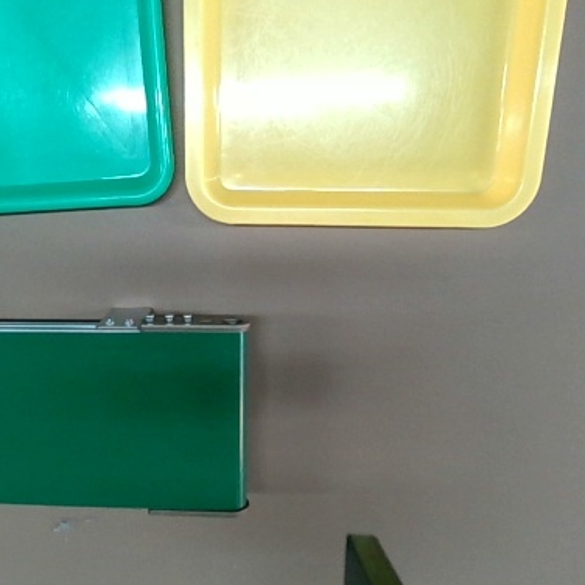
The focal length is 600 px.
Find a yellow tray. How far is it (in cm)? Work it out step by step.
Pixel: (375, 87)
Opposite edges: (185, 91), (553, 91)
Size in the image = 553 − 185 = 368 px
True size ≈ 26.5 cm
Depth = focal length × true size ÷ size in the image = 600 × 26.5 ÷ 368 = 43.2 cm
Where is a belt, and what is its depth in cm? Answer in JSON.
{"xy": [22, 416], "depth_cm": 47.8}
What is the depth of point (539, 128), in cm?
43.6
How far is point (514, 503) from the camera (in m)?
0.54
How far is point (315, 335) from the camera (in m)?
0.51
